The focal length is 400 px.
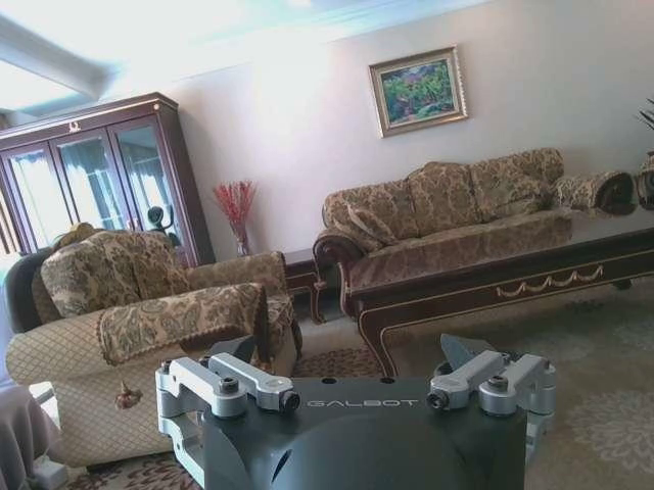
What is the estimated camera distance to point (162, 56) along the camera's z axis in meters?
3.640

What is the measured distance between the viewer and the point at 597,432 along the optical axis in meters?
1.275

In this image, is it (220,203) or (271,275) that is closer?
(271,275)

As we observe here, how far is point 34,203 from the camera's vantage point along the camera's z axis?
11.361 ft

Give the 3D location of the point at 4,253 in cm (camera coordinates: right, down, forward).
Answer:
(-267.8, 2.6, 329.9)

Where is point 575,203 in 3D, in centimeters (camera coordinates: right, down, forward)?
(182.1, -34.5, 294.1)

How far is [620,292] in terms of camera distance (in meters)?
2.364

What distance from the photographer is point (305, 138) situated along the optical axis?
3694 millimetres

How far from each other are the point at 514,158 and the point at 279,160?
2.053 m

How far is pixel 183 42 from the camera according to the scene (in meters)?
3.485

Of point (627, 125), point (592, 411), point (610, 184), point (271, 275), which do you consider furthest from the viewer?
point (627, 125)

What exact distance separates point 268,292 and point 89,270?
949 millimetres

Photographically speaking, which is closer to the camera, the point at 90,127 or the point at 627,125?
the point at 90,127

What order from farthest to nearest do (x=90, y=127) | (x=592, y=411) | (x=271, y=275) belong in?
1. (x=90, y=127)
2. (x=271, y=275)
3. (x=592, y=411)

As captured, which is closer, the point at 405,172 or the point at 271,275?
the point at 271,275

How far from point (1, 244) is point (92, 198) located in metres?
0.849

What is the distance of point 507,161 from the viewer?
11.080 ft

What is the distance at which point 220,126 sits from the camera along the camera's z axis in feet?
12.148

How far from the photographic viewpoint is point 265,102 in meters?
3.665

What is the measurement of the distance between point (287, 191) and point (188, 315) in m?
2.466

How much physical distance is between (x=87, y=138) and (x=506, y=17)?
374.4 cm

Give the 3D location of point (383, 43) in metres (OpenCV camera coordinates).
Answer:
(0.492, -1.849, 3.569)

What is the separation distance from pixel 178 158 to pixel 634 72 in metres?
4.056
